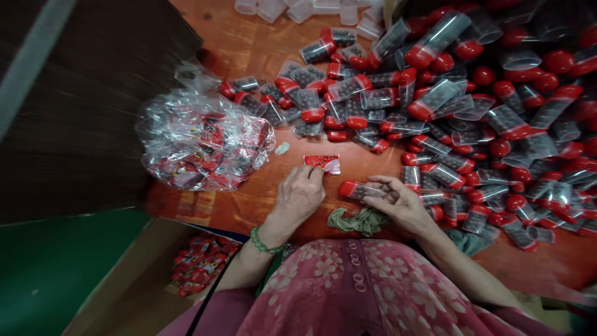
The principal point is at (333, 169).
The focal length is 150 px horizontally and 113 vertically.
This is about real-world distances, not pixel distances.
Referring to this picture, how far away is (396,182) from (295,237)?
24.3 centimetres

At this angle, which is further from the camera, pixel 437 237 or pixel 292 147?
pixel 292 147

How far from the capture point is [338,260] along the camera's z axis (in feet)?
0.704

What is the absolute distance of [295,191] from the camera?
21.6 cm

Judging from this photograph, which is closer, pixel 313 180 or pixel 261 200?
pixel 313 180

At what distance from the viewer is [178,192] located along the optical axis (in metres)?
0.294

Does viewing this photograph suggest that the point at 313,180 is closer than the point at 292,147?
Yes

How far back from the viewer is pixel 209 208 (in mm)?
294

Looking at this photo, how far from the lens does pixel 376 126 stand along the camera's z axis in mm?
291

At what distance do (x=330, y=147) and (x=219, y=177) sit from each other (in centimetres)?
22.3

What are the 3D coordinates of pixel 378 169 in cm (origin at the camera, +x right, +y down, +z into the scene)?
(9.3, 0.0, 30.7)

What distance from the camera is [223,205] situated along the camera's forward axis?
29.4 cm

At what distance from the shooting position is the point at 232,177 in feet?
0.921

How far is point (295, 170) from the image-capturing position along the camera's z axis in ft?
0.800

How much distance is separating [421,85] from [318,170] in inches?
9.74

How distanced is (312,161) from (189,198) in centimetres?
25.8

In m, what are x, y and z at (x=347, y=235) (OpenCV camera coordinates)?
(0.028, 0.176, 0.303)

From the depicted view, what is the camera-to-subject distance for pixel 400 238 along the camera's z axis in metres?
0.307

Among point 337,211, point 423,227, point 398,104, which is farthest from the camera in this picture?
point 337,211

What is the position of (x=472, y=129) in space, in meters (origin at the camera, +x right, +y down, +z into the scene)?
(0.239, -0.090, 0.259)

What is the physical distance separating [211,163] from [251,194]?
10.1 centimetres

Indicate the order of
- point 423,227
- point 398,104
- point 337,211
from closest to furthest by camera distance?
point 423,227
point 398,104
point 337,211

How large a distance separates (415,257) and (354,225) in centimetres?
10.7
